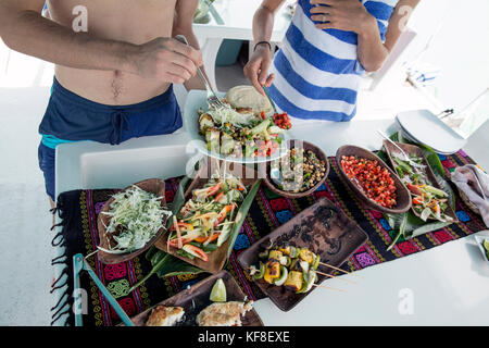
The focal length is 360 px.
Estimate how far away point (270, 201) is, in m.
1.082
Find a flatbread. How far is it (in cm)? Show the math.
Pixel: (248, 99)
Edge pixels: (227, 92), (272, 108)
Size in the image = √((272 - 227)² + (108 - 92)²) = 48 px
Physical size ≈ 15.3 cm
Distance = focal length · physical size / size in the image = 360 · 15.3 / 48 = 114.8 cm
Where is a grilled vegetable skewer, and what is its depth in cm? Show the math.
Pixel: (288, 268)
Edge pixels: (250, 266), (333, 276)
Size in the image = √((333 - 250)² + (276 - 266)²) = 84 px
Physical size ≈ 20.9 cm
Distance = focal length · physical size / size in the image = 360 · 20.9 / 84 = 89.6 cm
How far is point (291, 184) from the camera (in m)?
1.062
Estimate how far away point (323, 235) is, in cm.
102.6
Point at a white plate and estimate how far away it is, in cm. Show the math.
Pixel: (200, 140)
Edge pixels: (184, 111), (273, 160)
Size in the image = √((273 - 184)² + (160 - 111)²) = 102 px
Physical size ≈ 30.4 cm
Distance = focal length · physical size / size in the image = 360 · 30.4 / 102 = 107.3 cm
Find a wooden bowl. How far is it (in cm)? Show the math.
Pixel: (202, 301)
Edge pixels: (132, 319), (245, 296)
Size in the image = √((245 - 132)² + (319 - 296)²) = 115 px
Physical size ≈ 27.2 cm
Distance = focal length · physical size / size in the image = 360 · 27.2 / 115 = 85.1 cm
